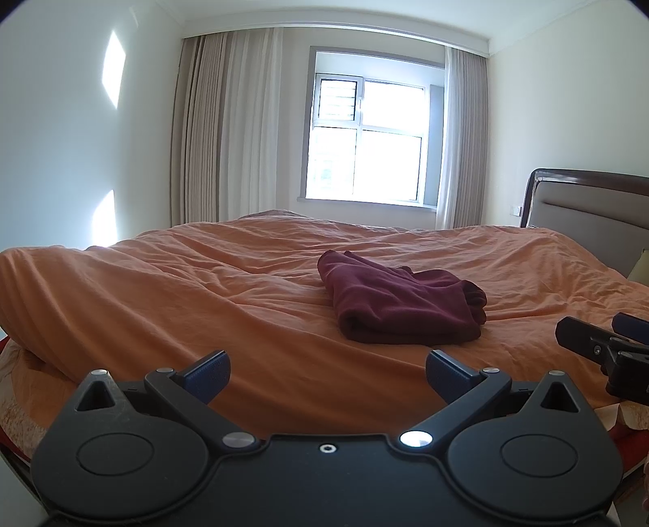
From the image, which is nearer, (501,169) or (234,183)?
(501,169)

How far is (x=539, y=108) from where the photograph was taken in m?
1.677

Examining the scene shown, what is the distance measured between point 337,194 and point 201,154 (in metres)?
1.511

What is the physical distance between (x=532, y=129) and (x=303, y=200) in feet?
7.416

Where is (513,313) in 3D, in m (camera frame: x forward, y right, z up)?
(0.471, 0.330, -0.062)

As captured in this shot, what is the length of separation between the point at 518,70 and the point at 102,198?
3559mm

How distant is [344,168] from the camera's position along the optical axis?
343.1 cm

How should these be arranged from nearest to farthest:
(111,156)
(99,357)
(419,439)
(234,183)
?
(419,439)
(99,357)
(111,156)
(234,183)

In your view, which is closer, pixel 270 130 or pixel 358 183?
pixel 270 130

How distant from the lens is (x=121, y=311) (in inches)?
12.52

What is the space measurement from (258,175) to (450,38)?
2.492 metres

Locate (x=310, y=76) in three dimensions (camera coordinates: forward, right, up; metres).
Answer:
(2.576, -0.189, 2.043)

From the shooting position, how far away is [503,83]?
2127 mm

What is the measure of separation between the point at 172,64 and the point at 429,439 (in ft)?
11.218

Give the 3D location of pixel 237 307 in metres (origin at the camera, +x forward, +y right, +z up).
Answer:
(0.364, -0.114, -0.036)

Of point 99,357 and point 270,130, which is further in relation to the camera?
point 270,130

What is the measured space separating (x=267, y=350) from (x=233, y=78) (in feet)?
10.250

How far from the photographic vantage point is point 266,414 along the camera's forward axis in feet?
0.856

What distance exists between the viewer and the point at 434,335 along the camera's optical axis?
35.5 cm

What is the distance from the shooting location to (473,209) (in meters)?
2.841

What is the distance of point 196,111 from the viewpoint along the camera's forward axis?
8.255 ft

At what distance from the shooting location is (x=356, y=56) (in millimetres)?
2593

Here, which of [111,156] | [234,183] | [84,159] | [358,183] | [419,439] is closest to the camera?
[419,439]
